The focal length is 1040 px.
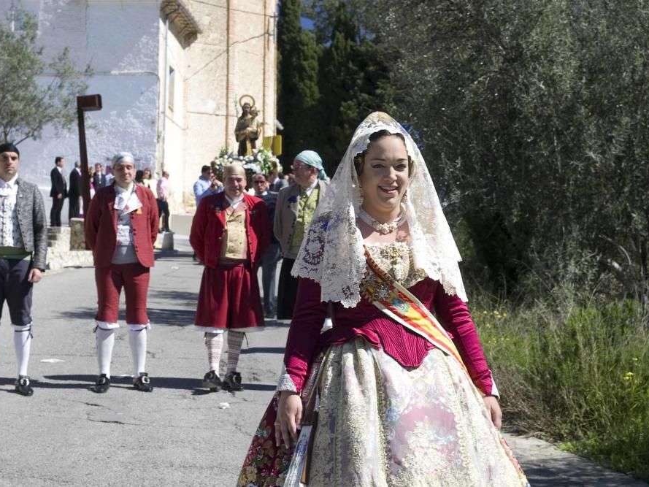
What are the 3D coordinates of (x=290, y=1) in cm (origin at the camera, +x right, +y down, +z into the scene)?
(-166, -1196, 5133)

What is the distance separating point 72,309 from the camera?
46.5ft

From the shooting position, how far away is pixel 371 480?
351cm

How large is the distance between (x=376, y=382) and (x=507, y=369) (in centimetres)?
446

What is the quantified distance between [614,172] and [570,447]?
5.12 meters

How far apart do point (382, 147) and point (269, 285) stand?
406 inches

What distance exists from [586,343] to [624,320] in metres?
0.66

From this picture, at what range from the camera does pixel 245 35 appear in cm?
4140

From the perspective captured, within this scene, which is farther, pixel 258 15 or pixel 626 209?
pixel 258 15

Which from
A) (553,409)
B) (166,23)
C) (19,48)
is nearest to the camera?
(553,409)

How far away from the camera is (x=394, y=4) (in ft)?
41.3

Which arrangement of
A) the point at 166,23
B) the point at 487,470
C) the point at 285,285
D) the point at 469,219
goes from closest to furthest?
the point at 487,470 → the point at 285,285 → the point at 469,219 → the point at 166,23

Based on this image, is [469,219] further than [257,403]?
Yes

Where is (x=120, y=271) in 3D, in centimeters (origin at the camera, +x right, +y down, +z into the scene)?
(-175, 24, 892)

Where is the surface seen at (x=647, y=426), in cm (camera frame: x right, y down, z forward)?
(204, 116, 662)

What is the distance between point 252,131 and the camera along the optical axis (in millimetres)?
28321

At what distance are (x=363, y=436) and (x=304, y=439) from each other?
9.7 inches

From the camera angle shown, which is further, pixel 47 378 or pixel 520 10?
pixel 520 10

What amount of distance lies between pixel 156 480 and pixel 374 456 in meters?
2.74

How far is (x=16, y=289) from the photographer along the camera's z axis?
334 inches

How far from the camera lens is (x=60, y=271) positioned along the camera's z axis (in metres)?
20.3

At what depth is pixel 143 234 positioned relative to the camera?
29.3 ft

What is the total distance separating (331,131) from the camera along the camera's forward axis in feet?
157
